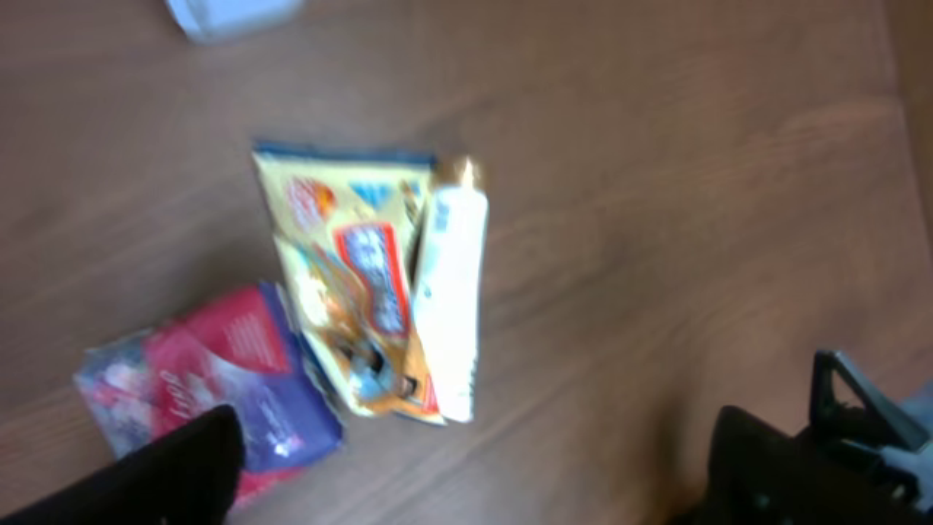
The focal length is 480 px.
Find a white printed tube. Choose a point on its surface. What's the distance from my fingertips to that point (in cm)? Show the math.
Where the fingertips would meet: at (463, 431), depth ≈ 9.5 cm
White printed tube: at (445, 306), depth ≈ 37.5 cm
Ahead = object depth - fingertip depth = 37.5 - 9.5 = 28.0 cm
Right of the fingertips ≈ -1.7 cm
Down from the fingertips ≈ 0.0 cm
Distance = sqrt(ahead^2 + right^2 + down^2) = sqrt(28.0^2 + (-1.7)^2 + 0.0^2) = 28.1 cm
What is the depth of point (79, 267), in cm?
32.0
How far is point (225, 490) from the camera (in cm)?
9.2
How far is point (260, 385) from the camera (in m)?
0.307
